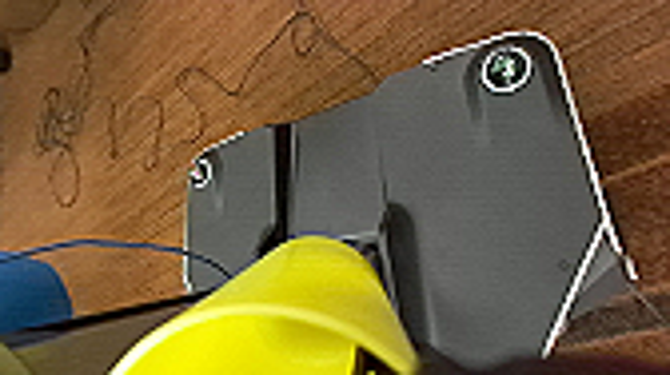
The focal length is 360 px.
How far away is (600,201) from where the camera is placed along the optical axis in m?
0.368

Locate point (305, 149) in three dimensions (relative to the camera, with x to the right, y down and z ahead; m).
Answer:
(-0.052, -0.068, 0.644)

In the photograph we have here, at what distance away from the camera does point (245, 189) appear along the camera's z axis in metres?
0.642

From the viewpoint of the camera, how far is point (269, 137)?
25.12 inches

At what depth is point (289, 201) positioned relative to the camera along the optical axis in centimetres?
62.6

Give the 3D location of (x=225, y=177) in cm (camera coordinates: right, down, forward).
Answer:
(-20.5, -1.9, 67.7)

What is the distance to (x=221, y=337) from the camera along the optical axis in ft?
0.427

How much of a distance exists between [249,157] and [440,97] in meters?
0.350

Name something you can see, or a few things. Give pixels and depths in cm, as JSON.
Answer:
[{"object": "yellow cup", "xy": [285, 313], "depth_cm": 9.0}]

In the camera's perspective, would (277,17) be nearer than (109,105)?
Yes

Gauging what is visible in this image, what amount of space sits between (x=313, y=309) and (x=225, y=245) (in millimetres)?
580

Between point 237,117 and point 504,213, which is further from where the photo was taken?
point 237,117

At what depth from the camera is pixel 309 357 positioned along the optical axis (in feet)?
0.473

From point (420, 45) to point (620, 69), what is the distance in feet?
1.142

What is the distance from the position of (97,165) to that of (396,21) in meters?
1.192

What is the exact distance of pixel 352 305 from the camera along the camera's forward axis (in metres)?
0.106

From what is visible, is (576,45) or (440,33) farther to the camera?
(440,33)

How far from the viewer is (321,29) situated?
2.807 feet
